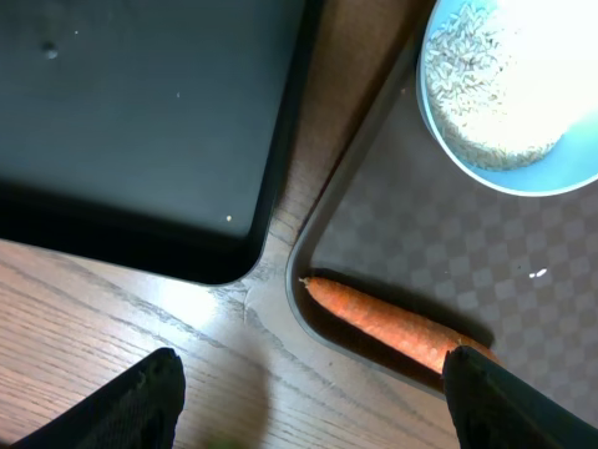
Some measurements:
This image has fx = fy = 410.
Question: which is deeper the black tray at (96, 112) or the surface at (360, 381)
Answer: The surface at (360, 381) is deeper.

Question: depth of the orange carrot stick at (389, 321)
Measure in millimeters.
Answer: About 234 millimeters.

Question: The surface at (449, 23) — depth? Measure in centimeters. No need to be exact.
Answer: Looks like 21 centimeters.

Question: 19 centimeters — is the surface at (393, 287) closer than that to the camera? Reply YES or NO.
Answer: NO

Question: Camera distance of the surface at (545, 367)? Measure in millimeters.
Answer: It's 265 millimeters away.

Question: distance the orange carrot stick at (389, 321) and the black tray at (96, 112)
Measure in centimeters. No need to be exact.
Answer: I get 20 centimeters.

